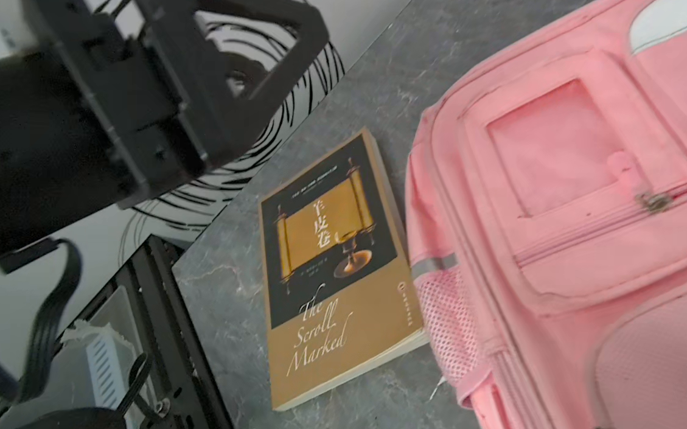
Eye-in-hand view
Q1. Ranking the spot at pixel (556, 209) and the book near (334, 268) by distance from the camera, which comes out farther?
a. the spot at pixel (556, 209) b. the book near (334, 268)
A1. b

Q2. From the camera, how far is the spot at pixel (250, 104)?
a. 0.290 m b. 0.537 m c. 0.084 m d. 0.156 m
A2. d

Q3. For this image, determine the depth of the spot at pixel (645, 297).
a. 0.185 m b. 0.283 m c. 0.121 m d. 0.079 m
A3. a

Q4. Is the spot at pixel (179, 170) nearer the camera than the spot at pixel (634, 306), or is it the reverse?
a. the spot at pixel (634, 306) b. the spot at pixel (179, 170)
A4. b

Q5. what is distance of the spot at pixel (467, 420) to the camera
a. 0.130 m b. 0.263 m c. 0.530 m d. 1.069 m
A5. b

